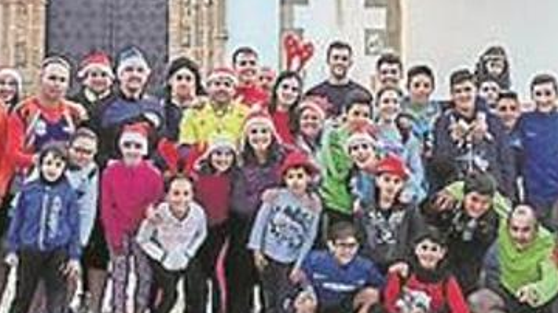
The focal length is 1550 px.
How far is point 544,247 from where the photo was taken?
23.9 ft

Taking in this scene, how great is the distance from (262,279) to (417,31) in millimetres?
8599

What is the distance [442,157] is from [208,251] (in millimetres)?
1255

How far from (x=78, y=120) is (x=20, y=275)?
915 mm

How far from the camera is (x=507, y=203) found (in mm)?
7584

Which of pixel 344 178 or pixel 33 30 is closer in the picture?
pixel 344 178

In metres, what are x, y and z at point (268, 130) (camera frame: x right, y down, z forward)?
(-0.05, -0.13, 7.57)

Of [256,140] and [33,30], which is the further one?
[33,30]

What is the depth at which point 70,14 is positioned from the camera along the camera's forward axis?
1665cm

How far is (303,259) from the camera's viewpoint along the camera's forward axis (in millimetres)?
7415

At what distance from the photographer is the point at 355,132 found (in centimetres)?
751

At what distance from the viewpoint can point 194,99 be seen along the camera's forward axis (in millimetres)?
8152

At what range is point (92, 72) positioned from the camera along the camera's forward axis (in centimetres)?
801

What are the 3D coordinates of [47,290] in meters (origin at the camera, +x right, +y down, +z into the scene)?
(-1.10, 0.64, 7.40)

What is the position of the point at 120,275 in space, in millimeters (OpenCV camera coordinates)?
(-786, 586, 7675)

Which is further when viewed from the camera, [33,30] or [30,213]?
[33,30]

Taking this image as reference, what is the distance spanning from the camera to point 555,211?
7265 mm

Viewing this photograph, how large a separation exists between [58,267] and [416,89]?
2.06m

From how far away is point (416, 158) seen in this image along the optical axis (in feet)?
24.9

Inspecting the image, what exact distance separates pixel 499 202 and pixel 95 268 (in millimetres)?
2085

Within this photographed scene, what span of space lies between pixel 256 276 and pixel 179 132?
90 centimetres
